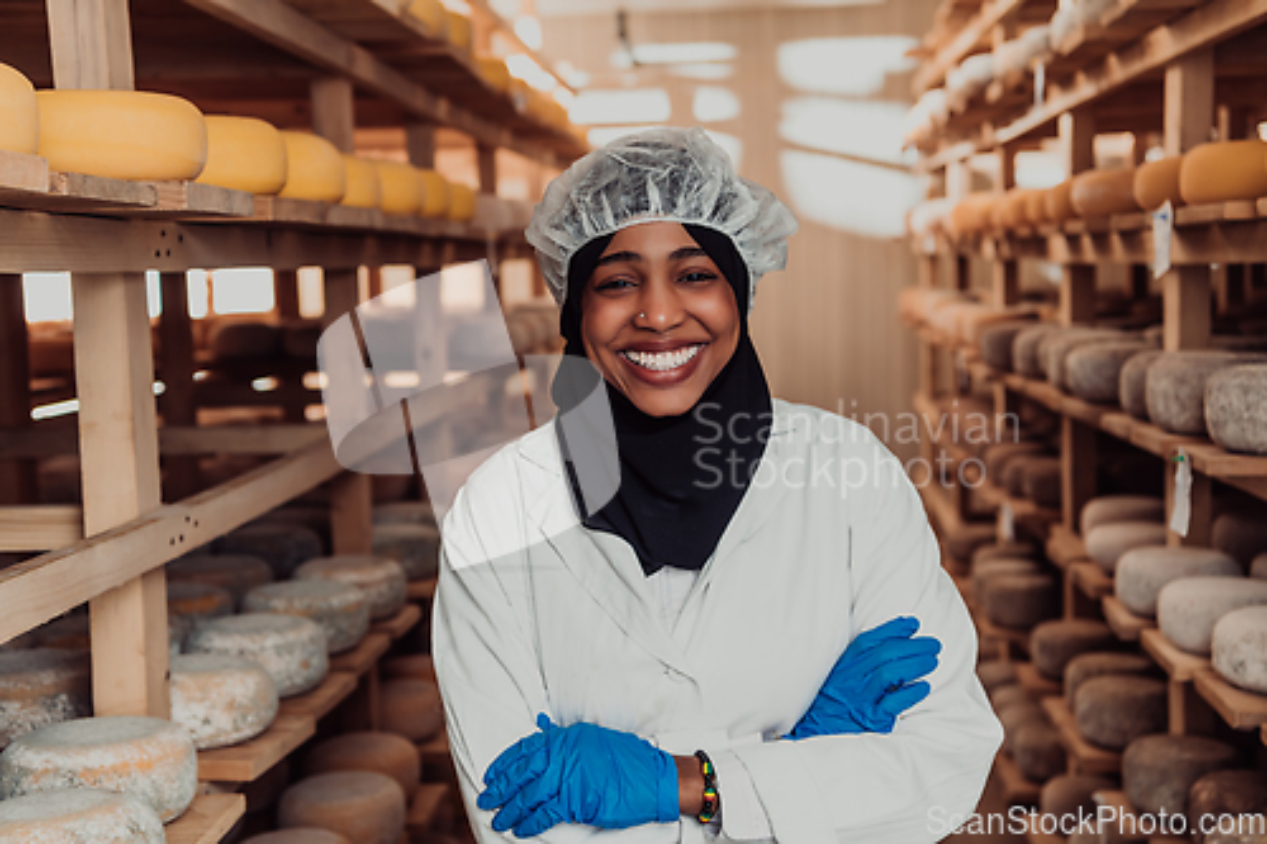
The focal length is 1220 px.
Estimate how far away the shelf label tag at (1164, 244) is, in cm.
286.1
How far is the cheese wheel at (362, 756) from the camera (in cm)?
309.4
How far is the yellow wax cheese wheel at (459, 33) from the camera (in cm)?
354.0
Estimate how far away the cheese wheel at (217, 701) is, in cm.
227.9
